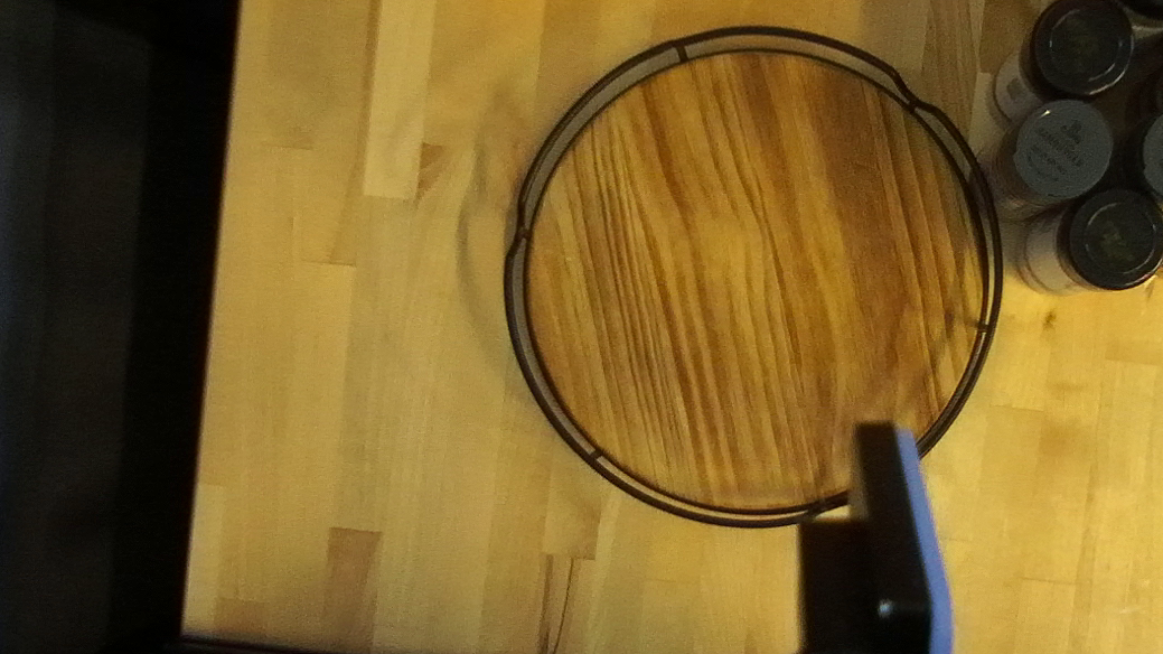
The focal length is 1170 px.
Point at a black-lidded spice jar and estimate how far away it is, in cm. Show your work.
Location: (1098, 240)
Edges: (1089, 196), (1094, 289)
Apparent size = sqrt((1094 - 1089)^2 + (289 - 196)^2) = 93 px
Actual size ≈ 3.9 cm
Depth = focal length * actual size / apparent size = 1170 * 3.9 / 93 = 49.1 cm
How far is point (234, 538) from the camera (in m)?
0.62
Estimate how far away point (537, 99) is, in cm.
60.9
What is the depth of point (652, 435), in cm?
59.2
